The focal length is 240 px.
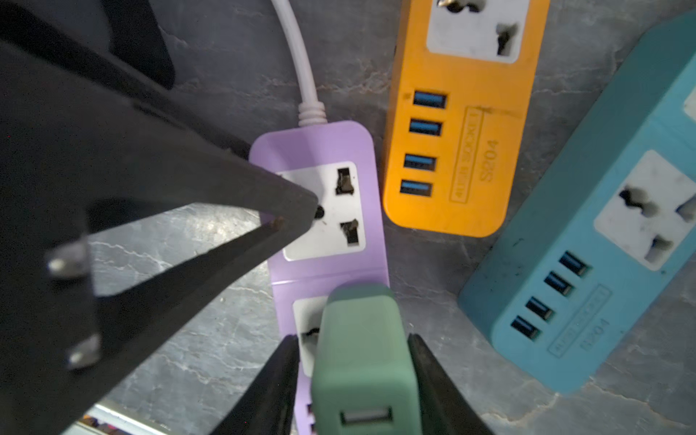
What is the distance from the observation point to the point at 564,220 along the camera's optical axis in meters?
0.10

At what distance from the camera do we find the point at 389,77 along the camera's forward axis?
0.12 meters

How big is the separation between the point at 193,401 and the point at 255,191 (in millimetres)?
150

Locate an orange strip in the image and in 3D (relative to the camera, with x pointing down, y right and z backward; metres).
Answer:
(459, 112), at (-0.034, 0.041, -0.092)

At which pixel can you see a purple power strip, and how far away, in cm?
(313, 147), 9.4 cm

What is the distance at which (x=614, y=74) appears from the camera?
117 mm

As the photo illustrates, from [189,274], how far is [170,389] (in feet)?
0.41

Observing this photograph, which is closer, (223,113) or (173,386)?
(223,113)

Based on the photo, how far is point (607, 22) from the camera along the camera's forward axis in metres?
0.11

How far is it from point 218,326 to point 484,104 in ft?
0.54

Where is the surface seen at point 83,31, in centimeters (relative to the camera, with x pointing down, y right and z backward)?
(-6.1, -9.8, -8.9)

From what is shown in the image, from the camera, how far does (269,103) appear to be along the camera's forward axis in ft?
0.40

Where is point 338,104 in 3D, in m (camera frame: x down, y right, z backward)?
(-0.048, -0.006, -0.121)

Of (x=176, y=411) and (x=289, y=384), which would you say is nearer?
(x=289, y=384)

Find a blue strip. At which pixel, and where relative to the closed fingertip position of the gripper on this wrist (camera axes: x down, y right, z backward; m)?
[603, 264], offset (-0.030, 0.102, -0.004)

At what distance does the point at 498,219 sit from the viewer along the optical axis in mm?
96

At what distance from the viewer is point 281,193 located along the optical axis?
0.250ft

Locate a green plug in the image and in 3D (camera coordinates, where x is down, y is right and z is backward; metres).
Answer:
(361, 339), at (0.035, 0.003, -0.070)

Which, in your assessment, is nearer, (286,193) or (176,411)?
(286,193)

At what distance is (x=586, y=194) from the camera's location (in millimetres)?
96

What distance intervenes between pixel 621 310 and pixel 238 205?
0.15 metres
